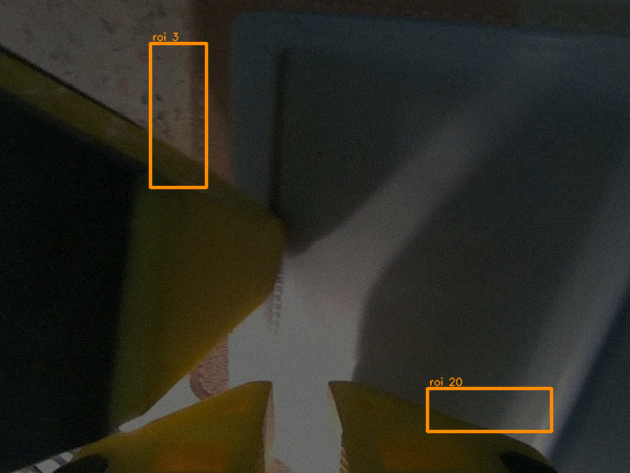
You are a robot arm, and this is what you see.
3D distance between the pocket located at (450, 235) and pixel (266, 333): 5 centimetres
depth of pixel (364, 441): 7 centimetres
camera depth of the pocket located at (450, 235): 8 centimetres
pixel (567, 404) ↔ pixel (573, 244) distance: 3 centimetres
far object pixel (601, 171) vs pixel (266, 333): pixel (266, 333)
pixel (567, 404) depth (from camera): 8 centimetres
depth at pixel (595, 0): 6 centimetres
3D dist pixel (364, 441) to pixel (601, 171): 5 centimetres
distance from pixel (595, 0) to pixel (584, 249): 3 centimetres
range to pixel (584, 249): 7 centimetres
